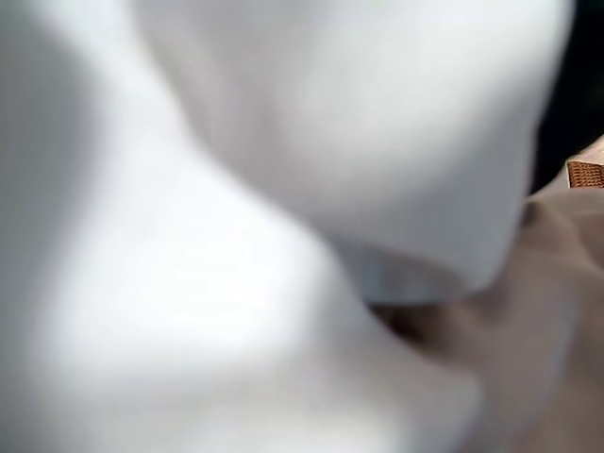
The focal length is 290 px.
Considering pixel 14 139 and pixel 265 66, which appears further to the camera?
pixel 265 66

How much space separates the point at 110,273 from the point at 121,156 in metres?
0.024

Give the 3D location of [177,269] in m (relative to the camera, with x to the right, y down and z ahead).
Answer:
(-0.027, 0.006, 0.061)

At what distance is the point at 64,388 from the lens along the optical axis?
0.175 feet

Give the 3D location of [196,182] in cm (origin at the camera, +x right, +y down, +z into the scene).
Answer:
(-2.5, -1.3, 6.5)

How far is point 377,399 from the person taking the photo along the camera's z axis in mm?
70

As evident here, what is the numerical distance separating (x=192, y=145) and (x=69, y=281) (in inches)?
1.41

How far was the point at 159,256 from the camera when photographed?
0.199ft

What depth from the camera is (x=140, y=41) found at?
0.060m

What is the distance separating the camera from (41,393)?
0.052 meters

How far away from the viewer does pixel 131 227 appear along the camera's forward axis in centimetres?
6.0

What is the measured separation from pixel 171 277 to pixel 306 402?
39mm

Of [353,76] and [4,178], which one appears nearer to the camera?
[4,178]

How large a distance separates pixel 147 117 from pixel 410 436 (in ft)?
0.306

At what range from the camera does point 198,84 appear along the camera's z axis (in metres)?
0.069

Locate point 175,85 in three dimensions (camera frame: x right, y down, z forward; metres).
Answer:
(-0.030, -0.034, 0.066)

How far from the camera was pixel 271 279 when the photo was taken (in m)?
0.068

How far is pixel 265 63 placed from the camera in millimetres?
73

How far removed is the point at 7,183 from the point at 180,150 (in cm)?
3.0

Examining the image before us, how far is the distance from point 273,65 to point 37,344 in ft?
0.251
